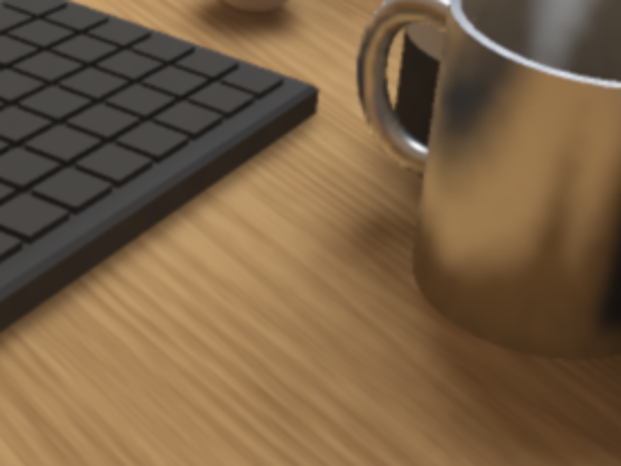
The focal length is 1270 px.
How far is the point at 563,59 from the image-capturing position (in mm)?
402

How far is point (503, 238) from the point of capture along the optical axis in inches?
13.80

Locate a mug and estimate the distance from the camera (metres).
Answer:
(550, 146), 0.330 metres

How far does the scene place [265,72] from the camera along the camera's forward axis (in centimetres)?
46.7

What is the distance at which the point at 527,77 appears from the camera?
32.4 cm
